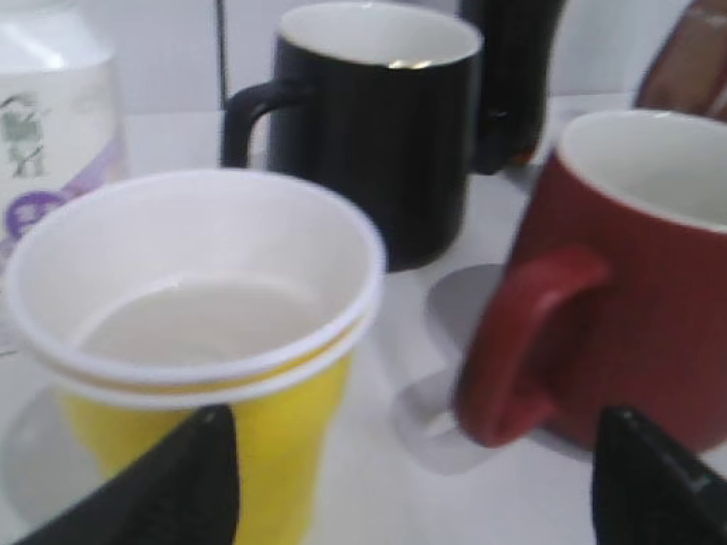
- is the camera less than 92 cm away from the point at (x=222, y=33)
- Yes
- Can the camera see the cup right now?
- Yes
